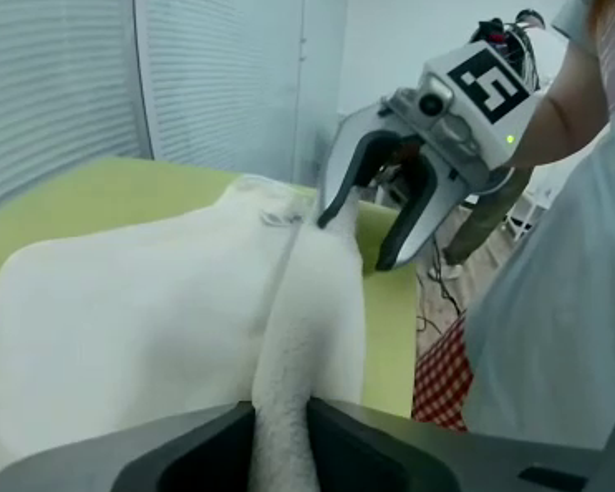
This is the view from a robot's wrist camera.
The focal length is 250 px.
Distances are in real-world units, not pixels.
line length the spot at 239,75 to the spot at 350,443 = 1036 mm
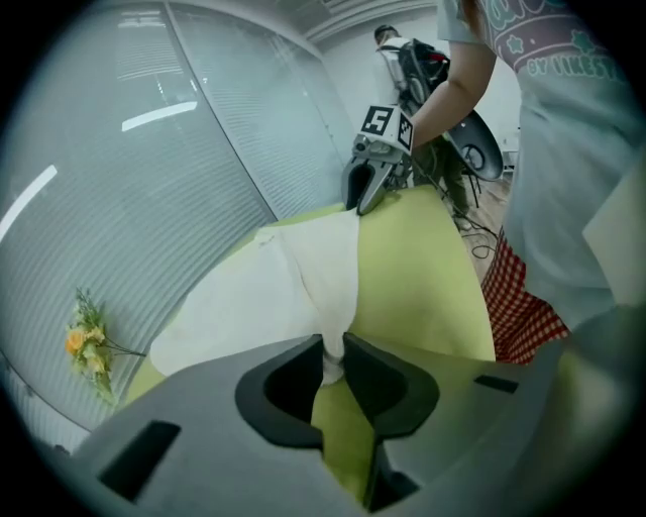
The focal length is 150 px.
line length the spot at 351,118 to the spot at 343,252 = 2511 mm
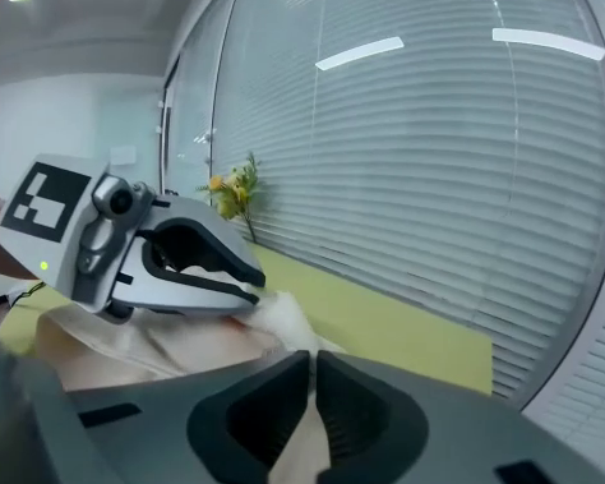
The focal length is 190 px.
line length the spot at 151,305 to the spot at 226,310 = 48 mm
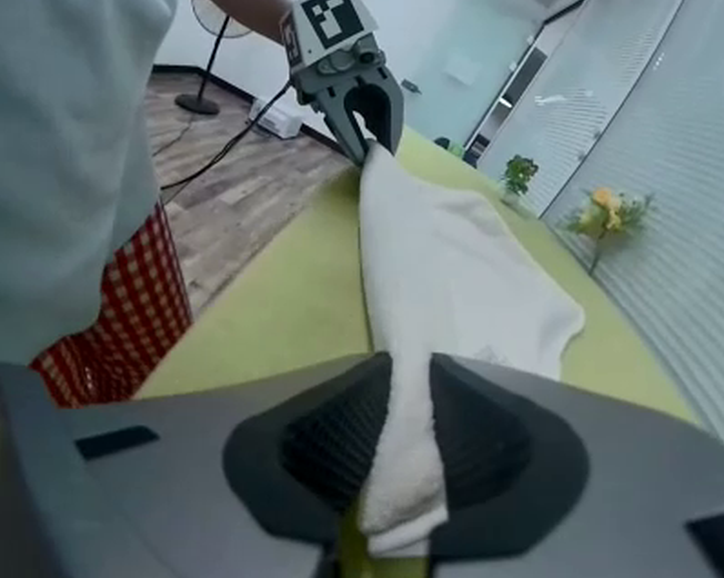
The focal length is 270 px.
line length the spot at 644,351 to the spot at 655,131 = 601 mm
